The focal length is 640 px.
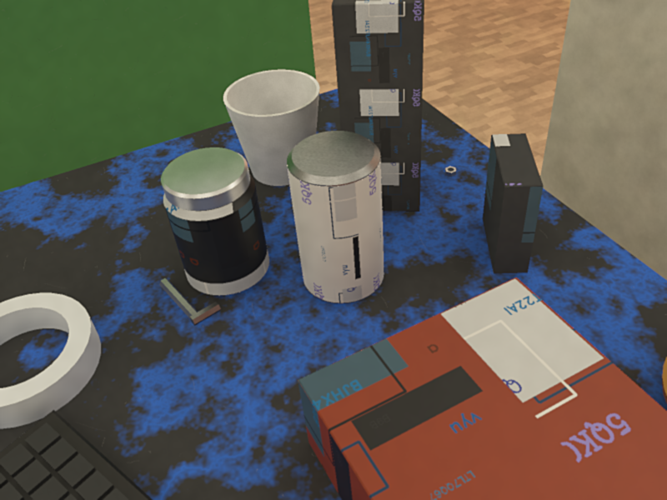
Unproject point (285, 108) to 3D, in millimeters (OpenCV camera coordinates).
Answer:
(-49, -143, 648)

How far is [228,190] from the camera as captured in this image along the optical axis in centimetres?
45.7

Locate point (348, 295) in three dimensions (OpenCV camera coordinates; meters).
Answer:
(0.011, 0.035, 0.493)

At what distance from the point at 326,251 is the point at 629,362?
0.738 feet

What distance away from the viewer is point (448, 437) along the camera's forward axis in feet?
1.09

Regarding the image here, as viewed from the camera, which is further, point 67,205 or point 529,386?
point 67,205

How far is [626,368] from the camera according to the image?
440mm

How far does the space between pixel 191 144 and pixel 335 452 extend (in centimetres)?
44.7

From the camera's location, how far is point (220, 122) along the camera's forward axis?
40.12 inches

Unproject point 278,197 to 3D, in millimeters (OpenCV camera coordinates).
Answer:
(-53, -50, 615)

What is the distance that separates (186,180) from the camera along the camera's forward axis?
1.530 feet

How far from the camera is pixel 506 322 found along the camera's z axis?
1.277ft

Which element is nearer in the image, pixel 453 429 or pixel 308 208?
pixel 453 429

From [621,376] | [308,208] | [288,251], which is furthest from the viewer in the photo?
[288,251]

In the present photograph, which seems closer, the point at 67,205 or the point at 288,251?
the point at 288,251

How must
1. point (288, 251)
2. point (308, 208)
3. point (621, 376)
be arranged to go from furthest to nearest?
point (288, 251), point (308, 208), point (621, 376)

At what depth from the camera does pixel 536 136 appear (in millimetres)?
1925

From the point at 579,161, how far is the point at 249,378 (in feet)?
2.34

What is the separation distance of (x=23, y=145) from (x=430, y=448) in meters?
0.79

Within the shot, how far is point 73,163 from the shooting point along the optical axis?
94.8cm

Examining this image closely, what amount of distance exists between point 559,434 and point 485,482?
4.9cm

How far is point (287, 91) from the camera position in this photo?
2.092ft

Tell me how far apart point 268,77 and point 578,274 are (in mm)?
344
